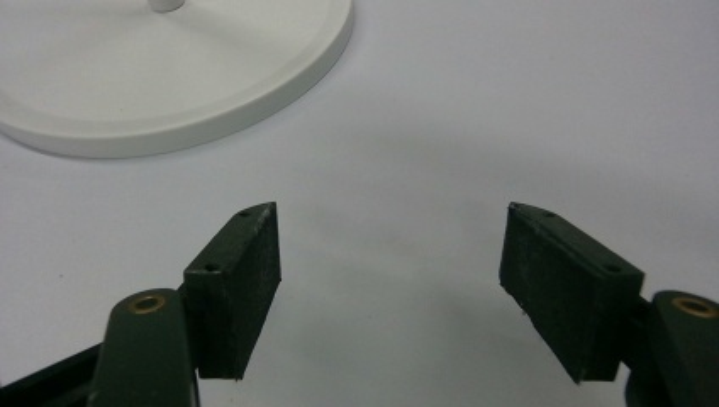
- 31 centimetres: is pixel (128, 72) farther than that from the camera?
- No
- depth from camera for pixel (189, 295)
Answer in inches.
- Roughly 2.4 inches
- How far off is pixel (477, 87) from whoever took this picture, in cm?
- Roughly 17.2 centimetres
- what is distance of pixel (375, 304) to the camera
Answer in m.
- Roughly 0.117 metres
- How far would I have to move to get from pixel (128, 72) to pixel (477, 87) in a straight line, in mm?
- Roughly 163 millimetres
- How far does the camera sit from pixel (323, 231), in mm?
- Roughly 132 millimetres
